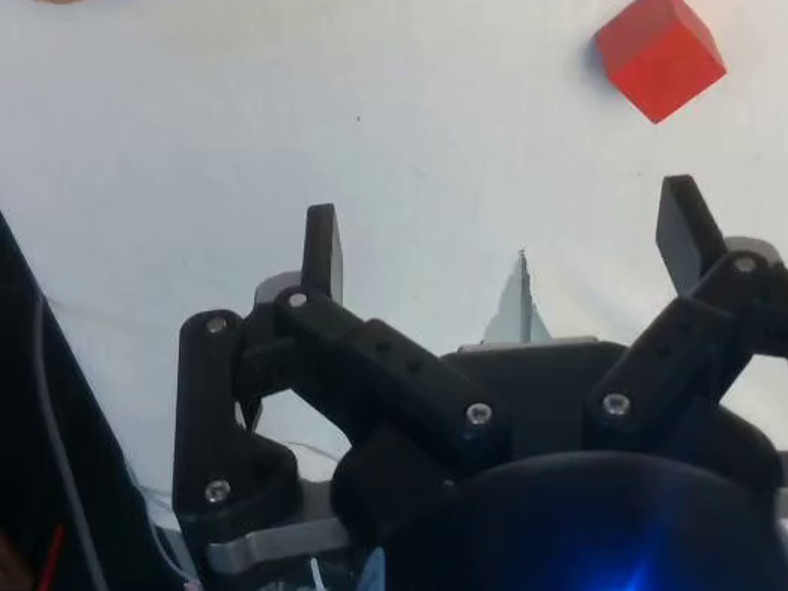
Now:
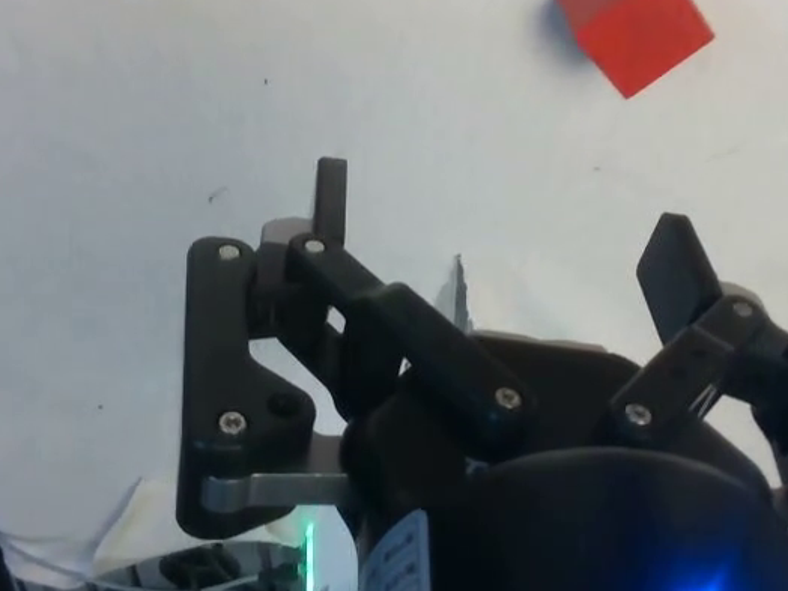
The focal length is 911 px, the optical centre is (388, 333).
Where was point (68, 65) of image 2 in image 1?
[203, 114]
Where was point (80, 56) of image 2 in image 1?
[213, 106]
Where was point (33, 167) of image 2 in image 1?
[176, 193]
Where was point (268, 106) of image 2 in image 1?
[361, 137]
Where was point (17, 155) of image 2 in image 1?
[163, 184]
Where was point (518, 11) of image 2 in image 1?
[564, 53]
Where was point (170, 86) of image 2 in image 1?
[283, 126]
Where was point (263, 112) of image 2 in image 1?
[357, 142]
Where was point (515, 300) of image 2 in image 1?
[573, 285]
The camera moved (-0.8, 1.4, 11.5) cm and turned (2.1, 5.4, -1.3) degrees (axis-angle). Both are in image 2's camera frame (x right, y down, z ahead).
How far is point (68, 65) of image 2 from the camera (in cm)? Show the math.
In image 1: (203, 114)
Lens distortion: small
Corrected for the turn = (203, 114) rotated by (-2.1, -5.4, 1.3) degrees = (118, 139)
Disparity in y = 139 - 65 = 74 px
Pixels from centre = 139 - 333 = -194 px
Depth = (focal length * move down - pixels from centre * move ahead) / disparity = (911 * 1.4 - (-194) * 11.5) / 74 = (1275.4 - (-2231)) / 74 = 3506.4 / 74 = 47.4 cm
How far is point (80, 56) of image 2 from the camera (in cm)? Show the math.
In image 1: (213, 106)
Lens distortion: small
Corrected for the turn = (213, 106) rotated by (-2.1, -5.4, 1.3) degrees = (129, 132)
Disparity in y = 132 - 56 = 76 px
Pixels from centre = 132 - 333 = -201 px
Depth = (focal length * move down - pixels from centre * move ahead) / disparity = (911 * 1.4 - (-201) * 11.5) / 76 = (1275.4 - (-2311.5)) / 76 = 3586.9 / 76 = 47.2 cm
